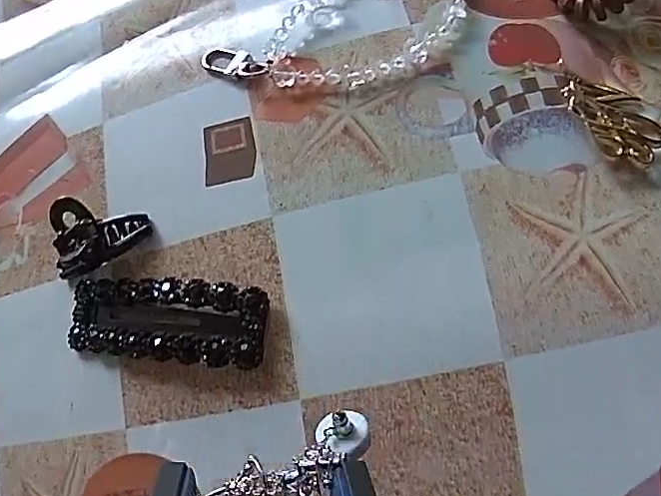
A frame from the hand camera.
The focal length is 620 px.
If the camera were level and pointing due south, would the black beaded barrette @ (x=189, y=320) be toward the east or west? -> east
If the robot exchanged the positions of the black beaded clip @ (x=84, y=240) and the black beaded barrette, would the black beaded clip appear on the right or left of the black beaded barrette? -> right
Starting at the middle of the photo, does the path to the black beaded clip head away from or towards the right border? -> away from
